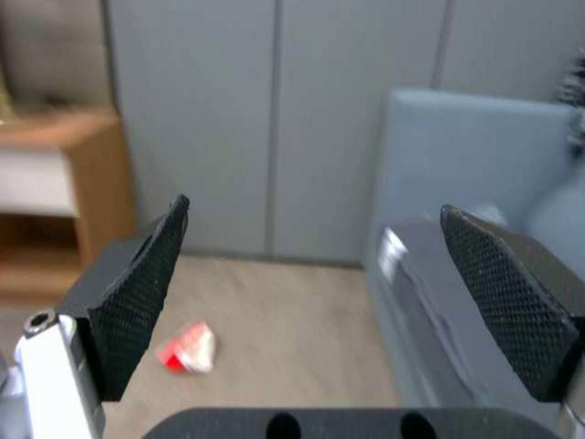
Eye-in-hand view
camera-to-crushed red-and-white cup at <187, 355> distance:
801 mm
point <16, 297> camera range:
909 mm
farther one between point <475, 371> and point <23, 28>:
Point <23, 28>
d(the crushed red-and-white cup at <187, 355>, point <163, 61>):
723 mm
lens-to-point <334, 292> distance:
1097 mm
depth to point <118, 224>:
1055 mm
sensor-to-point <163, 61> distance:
999 mm
